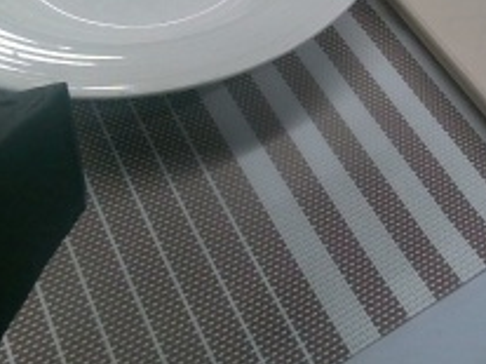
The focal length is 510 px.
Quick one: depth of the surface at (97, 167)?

Maybe 190mm.

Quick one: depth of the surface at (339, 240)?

Maybe 175mm.

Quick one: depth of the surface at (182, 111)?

Maybe 199mm.

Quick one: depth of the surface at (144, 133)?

Maybe 195mm.

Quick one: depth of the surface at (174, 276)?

Maybe 172mm.

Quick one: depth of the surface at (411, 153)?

Maybe 190mm.

